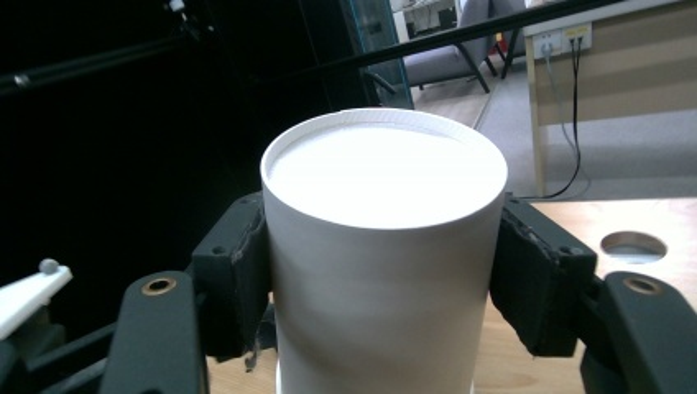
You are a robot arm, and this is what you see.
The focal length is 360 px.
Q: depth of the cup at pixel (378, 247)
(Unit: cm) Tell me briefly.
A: Measured from the camera, the cup at pixel (378, 247) is 6.5cm away.
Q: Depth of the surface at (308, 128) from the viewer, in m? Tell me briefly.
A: Looking through the camera, the surface at (308, 128) is about 0.098m away.
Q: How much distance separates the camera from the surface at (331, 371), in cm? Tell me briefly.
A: The z-distance from the camera to the surface at (331, 371) is 8.2cm.
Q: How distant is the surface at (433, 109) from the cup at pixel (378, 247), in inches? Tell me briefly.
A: Measured in 3D, the distance from the cup at pixel (378, 247) to the surface at (433, 109) is 129.1in.
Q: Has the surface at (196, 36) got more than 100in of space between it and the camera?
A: No.
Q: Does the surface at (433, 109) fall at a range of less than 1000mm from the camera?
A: No.
